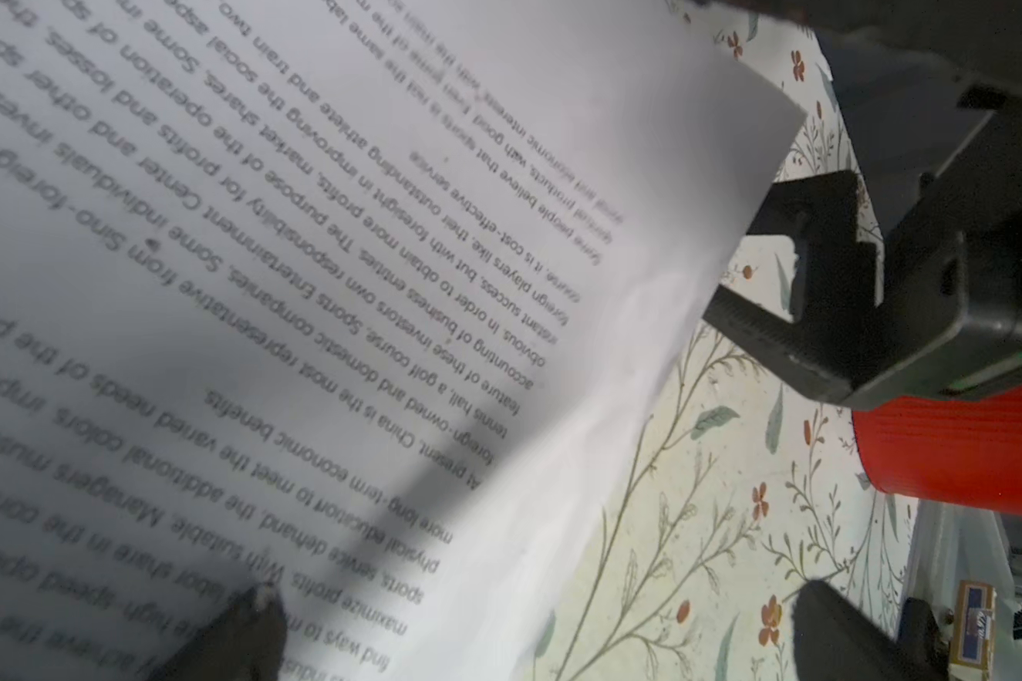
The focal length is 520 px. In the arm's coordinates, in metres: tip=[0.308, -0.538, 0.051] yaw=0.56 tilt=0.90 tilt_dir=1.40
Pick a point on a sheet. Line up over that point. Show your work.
Sheet: pixel (281, 190)
Spot straight below the gripper: (436, 570)
Offset right in the picture ≈ -0.039 m
Offset up in the picture ≈ 0.075 m
Picture right, in the arm's axes = (cos(yaw), sin(yaw)) = (cos(0.56), sin(0.56)) = (0.847, 0.531)
Picture up, in the arm's axes = (-sin(yaw), cos(yaw)) = (-0.531, 0.847)
Move = offset right × picture right + offset up × picture up = -0.039 × (0.847, 0.531) + 0.075 × (-0.531, 0.847) = (-0.073, 0.043) m
New position = tip + move = (0.308, -0.538) + (-0.073, 0.043) = (0.235, -0.495) m
Distance to move = √((-0.073)² + 0.043²) = 0.085 m
Lined up before the move (within 0.02 m)? 0.085 ≥ 0.02, so no
